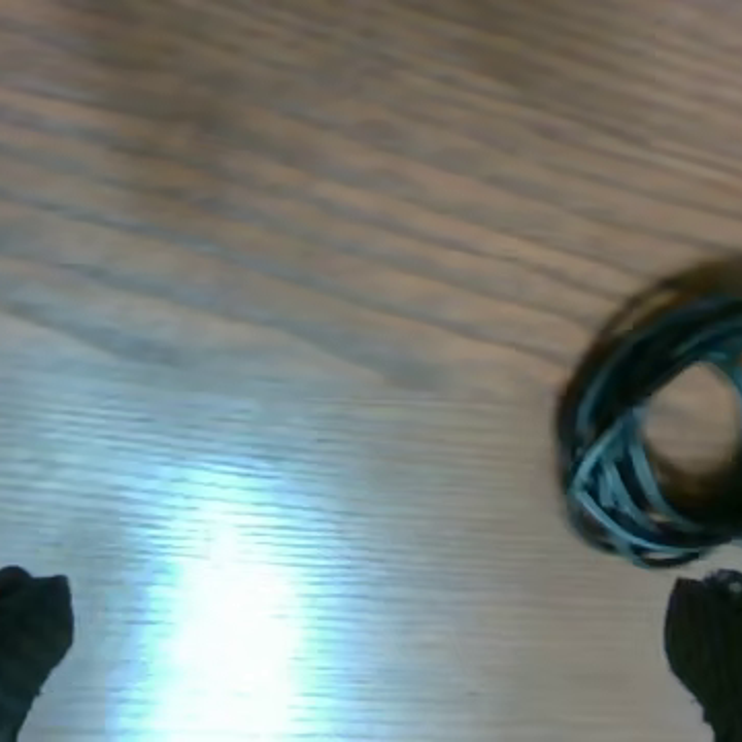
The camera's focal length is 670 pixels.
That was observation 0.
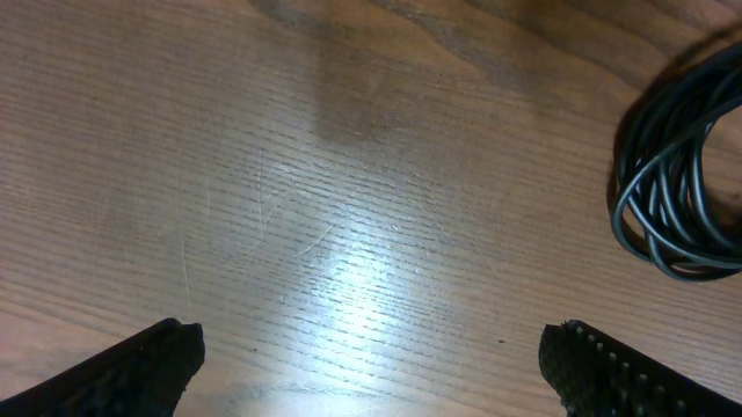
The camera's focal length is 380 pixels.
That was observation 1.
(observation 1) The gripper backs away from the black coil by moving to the left.
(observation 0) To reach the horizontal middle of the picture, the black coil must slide left.
